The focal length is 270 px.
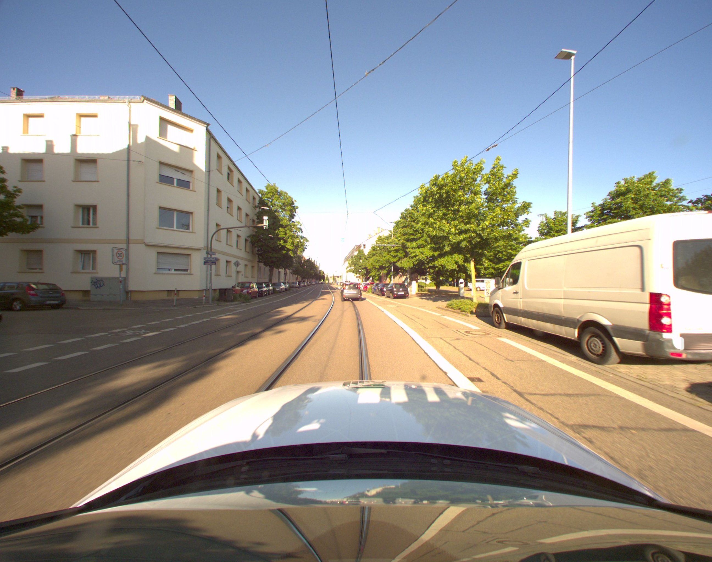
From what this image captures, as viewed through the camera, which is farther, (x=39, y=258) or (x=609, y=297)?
(x=39, y=258)

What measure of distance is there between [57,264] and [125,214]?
5.91 meters

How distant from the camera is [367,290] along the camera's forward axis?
4075 centimetres

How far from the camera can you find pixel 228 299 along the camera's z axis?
18.5 m

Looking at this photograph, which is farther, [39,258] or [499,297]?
[39,258]

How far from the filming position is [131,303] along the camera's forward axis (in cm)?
1681

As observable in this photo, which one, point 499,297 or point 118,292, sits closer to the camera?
point 499,297

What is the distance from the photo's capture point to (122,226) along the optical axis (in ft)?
60.6

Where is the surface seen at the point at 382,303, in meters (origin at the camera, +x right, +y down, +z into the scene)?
(1.50, 1.67, 18.69)

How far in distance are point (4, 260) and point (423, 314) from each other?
2872 centimetres

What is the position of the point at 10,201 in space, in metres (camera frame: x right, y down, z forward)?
(-24.61, -5.42, 18.70)

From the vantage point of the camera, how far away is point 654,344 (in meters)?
4.06

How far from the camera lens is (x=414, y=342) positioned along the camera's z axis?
6529 millimetres

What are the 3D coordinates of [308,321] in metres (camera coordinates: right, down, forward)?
(-2.05, 1.60, 10.30)

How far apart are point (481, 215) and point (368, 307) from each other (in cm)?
781

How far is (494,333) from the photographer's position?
7.75 m

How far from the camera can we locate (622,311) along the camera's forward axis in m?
4.50

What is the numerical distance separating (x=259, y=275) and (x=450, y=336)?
124 ft

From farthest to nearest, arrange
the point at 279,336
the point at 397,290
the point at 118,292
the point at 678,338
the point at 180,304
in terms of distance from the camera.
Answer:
the point at 397,290, the point at 118,292, the point at 180,304, the point at 279,336, the point at 678,338

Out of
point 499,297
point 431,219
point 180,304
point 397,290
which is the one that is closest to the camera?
point 499,297

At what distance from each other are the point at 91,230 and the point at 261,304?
1328 centimetres

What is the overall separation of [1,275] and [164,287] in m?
11.0

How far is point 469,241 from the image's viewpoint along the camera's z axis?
11261mm
